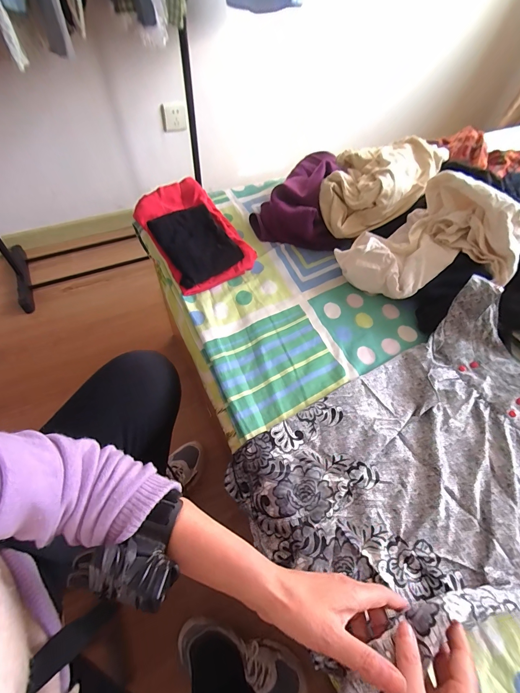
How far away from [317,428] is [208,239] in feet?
1.41

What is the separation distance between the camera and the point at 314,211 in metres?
0.64

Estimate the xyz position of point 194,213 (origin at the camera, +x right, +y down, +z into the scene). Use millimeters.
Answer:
(-144, -290, 683)

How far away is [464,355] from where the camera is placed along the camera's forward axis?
546 mm

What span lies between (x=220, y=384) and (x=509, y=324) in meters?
0.53

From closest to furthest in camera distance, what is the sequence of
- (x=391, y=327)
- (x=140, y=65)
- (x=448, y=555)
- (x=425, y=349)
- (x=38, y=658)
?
(x=38, y=658)
(x=448, y=555)
(x=425, y=349)
(x=391, y=327)
(x=140, y=65)

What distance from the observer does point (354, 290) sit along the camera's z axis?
0.64 m

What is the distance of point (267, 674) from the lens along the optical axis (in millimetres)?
581

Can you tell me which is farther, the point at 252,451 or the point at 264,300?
the point at 264,300

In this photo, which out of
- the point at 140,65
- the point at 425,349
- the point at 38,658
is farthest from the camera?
the point at 140,65

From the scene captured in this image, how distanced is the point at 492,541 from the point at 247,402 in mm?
358

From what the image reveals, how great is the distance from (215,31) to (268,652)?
176.8 centimetres

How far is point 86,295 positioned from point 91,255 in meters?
0.22

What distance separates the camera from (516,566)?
1.243 feet

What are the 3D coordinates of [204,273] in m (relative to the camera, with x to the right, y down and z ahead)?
(-0.110, -0.143, 0.613)

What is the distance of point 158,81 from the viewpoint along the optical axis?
1.00 m

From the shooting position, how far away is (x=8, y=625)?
252mm

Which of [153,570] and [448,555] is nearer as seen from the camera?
[153,570]

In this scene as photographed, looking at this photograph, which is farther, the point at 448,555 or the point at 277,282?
the point at 277,282

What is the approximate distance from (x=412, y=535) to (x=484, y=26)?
2.37 metres

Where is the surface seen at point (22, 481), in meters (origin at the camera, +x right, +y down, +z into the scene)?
(-0.187, 0.106, 0.237)

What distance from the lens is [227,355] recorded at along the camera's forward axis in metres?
0.53

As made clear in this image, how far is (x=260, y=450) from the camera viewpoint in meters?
0.44
